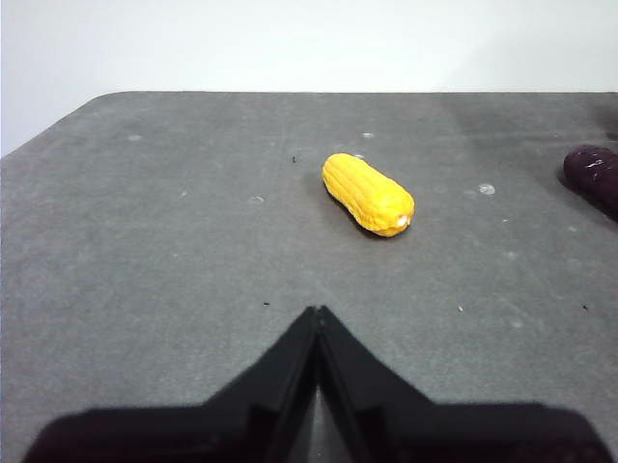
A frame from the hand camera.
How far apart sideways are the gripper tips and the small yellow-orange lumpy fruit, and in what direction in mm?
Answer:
Approximately 42mm right.
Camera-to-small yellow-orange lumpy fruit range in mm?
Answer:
The camera is 368mm from the small yellow-orange lumpy fruit.
